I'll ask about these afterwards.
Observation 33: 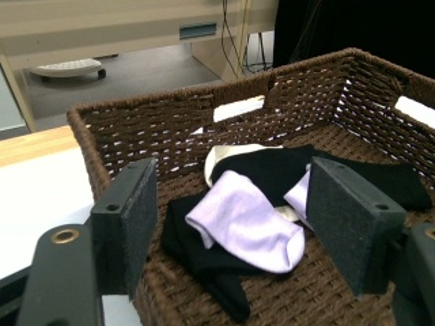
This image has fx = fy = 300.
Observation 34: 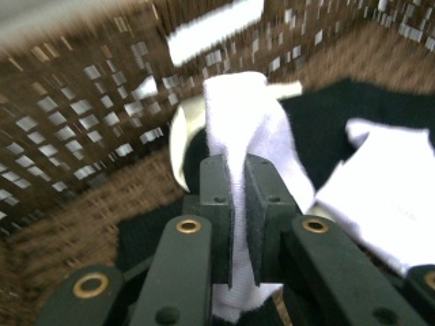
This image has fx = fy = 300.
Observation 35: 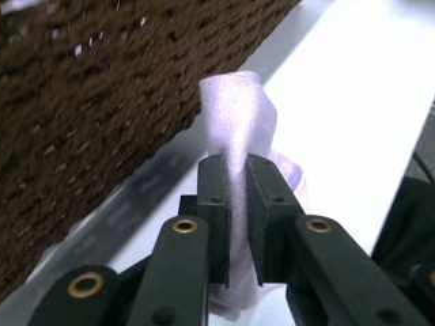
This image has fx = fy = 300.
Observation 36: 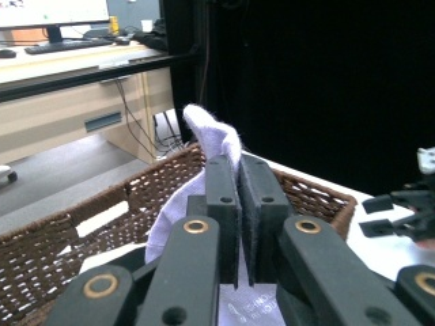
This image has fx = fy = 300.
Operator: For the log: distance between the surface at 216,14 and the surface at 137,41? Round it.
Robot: 48 cm
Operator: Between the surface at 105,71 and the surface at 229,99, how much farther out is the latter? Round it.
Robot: 43 cm
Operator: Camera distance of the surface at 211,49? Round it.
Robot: 150 cm
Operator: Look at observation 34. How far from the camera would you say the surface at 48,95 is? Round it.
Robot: 14 cm
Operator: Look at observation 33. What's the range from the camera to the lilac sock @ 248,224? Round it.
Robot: 29 cm
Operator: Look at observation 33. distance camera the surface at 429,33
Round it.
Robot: 115 cm
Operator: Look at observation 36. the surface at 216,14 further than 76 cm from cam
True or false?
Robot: True
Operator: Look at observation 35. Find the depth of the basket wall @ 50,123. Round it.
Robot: 10 cm
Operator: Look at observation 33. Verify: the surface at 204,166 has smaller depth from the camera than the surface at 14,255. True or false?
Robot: False
